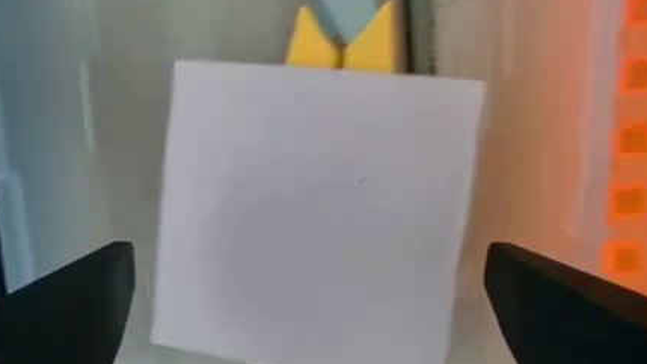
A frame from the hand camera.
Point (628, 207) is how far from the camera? About 0.145 meters.
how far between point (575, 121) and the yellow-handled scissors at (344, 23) About 0.069 meters.
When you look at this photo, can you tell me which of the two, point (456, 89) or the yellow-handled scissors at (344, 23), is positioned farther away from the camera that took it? The yellow-handled scissors at (344, 23).
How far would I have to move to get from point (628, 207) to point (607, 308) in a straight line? About 0.080 meters.
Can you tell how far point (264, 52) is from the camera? About 0.137 meters.
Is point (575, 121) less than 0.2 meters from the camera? Yes.
